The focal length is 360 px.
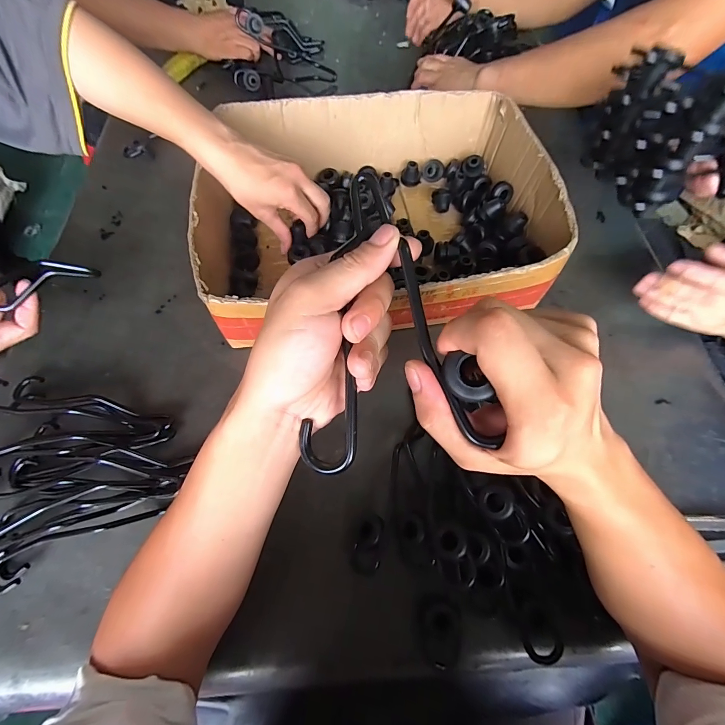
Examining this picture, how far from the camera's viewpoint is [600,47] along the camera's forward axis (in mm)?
449

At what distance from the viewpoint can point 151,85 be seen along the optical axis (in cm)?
39.7

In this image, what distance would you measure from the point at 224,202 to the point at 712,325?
0.639 m

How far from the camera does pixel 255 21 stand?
66.3 centimetres

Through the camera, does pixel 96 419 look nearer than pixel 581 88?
Yes

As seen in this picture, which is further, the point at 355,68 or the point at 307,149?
the point at 355,68

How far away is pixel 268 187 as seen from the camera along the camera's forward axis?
1.402 ft

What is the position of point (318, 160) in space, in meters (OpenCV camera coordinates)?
(-0.068, -0.312, 0.555)

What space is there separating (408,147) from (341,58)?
41.9cm

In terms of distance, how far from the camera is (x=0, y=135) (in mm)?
466

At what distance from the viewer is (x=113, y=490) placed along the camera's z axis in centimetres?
36.7

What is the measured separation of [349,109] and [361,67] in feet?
1.266

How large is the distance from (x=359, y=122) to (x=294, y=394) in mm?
494

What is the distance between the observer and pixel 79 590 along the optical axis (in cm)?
35.6

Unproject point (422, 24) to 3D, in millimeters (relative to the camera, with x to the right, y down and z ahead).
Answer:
(118, -670, 710)

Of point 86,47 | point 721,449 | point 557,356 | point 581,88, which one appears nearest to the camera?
point 557,356

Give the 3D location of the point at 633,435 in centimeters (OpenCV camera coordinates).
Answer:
(32.4, 8.7, 42.9)

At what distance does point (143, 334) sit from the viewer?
485 millimetres

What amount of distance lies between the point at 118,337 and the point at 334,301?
41.7cm

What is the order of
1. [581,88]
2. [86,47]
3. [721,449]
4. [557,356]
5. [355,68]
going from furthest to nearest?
[355,68]
[581,88]
[721,449]
[86,47]
[557,356]

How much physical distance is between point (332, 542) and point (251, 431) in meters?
0.237

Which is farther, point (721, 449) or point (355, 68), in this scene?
point (355, 68)

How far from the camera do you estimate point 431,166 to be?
56.6 cm
